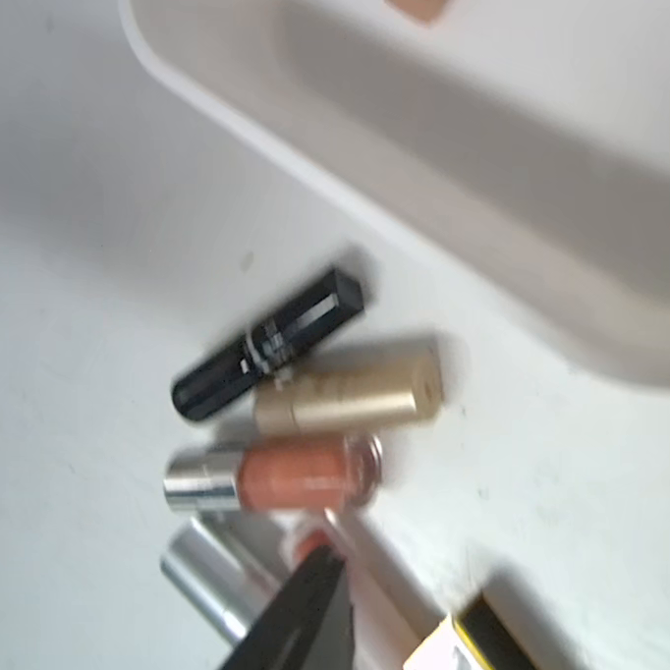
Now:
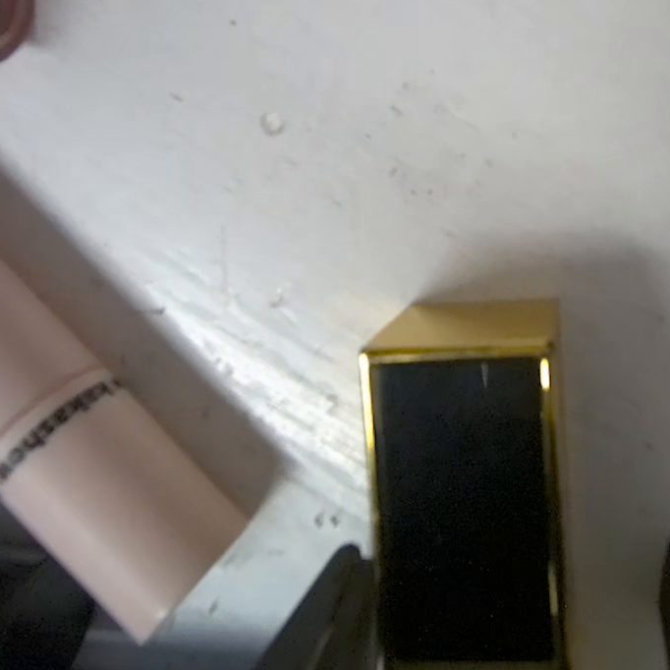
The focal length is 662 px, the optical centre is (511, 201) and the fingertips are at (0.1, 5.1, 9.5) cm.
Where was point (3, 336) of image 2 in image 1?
[385, 620]
